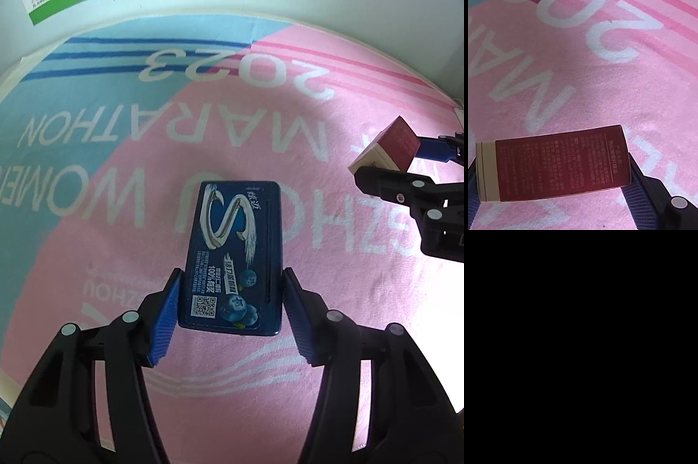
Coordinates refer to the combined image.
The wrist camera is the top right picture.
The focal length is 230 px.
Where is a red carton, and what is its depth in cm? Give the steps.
Position in the image: (554, 167)
Edges: (548, 134), (556, 197)
Span in pixels = √((556 - 548)² + (197 - 134)²) = 64 px
Actual span ≈ 2.8 cm
Depth = focal length × actual span / span in pixels = 230 × 2.8 / 64 = 10.1 cm
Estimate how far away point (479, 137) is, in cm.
16.5
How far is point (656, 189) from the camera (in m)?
0.081
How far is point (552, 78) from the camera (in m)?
0.178
